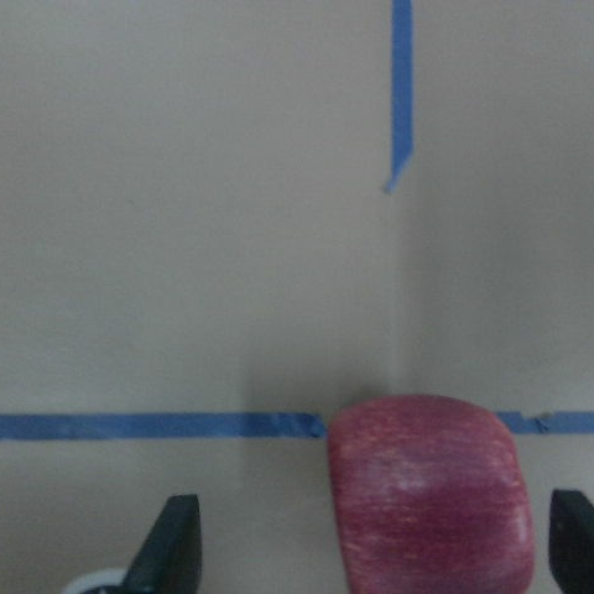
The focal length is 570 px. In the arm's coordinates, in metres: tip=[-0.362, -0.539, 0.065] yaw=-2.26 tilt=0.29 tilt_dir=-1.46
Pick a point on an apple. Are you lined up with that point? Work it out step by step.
Apple: pixel (431, 501)
Spot straight below the gripper: (345, 481)
Offset right in the image: about 0.025 m
Offset up in the image: about -0.005 m
Image right, in the arm's axes = (cos(yaw), sin(yaw)) = (cos(-2.26), sin(-2.26)) = (-0.636, -0.772)
Image up, in the arm's axes = (-sin(yaw), cos(yaw)) = (0.772, -0.636)
Move = offset right * image right + offset up * image up = 0.025 * (-0.636, -0.772) + (-0.005) * (0.772, -0.636) = (-0.020, -0.016) m
New position = tip + move = (-0.362, -0.539) + (-0.020, -0.016) = (-0.382, -0.555) m
Length of the move = sqrt((-0.020)^2 + (-0.016)^2) = 0.026 m
Lined up (within 0.02 m)? 0.026 >= 0.02, so no
